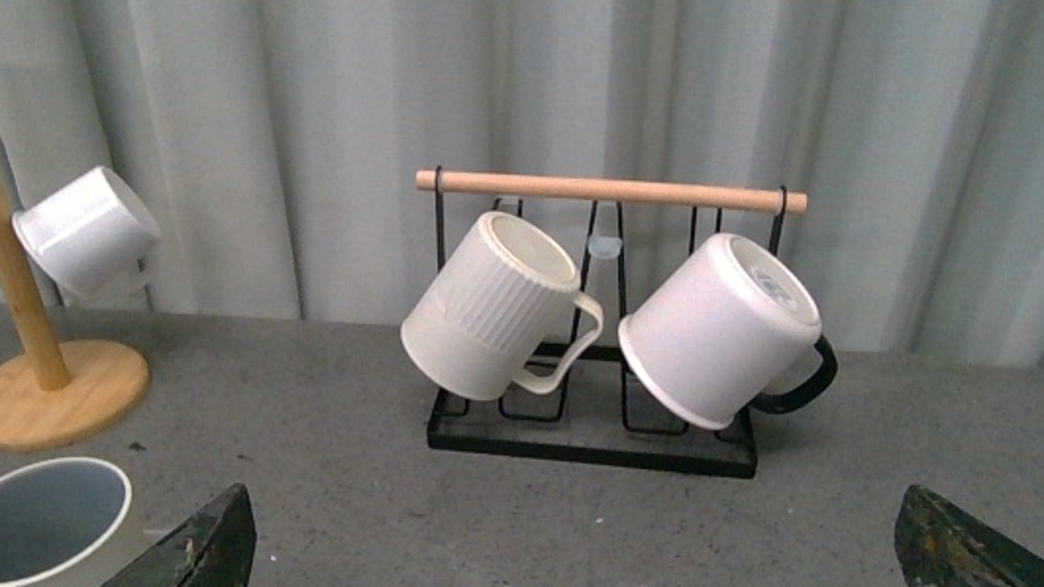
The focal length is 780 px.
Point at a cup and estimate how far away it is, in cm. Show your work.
Pixel: (509, 281)
Endpoints: (449, 391), (561, 247)
Apparent span = sqrt((561 - 449)^2 + (391 - 247)^2) = 182 px
Real span ≈ 11.7 cm
Depth = focal length * real span / apparent span = 780 * 11.7 / 182 = 50.1 cm
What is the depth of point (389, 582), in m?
0.445
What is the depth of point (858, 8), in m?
0.565
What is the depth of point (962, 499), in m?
0.503
